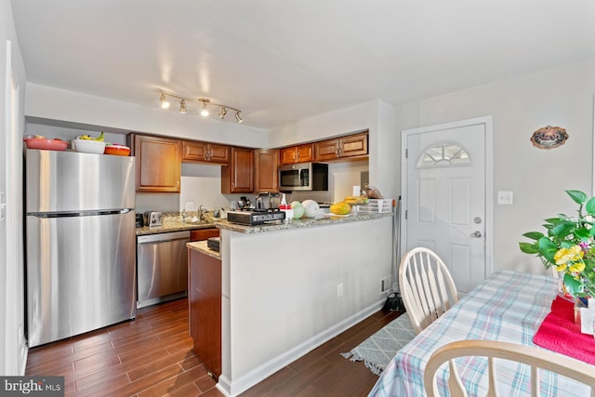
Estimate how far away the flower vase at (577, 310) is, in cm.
117.1
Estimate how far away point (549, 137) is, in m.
2.37
